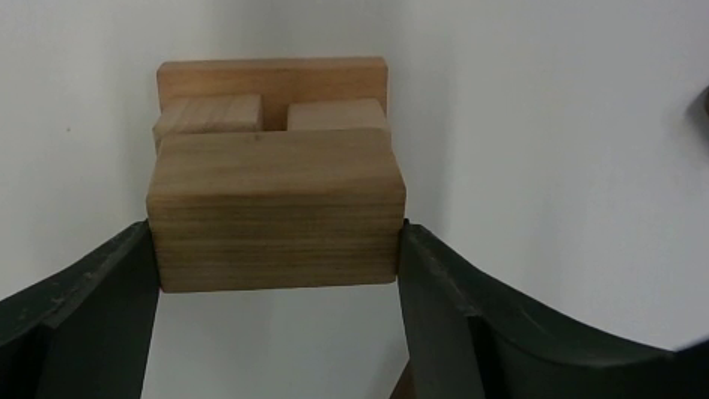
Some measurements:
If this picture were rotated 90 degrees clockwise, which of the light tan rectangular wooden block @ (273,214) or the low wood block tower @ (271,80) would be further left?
the light tan rectangular wooden block
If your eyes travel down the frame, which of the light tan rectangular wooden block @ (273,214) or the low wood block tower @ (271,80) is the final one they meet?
the light tan rectangular wooden block
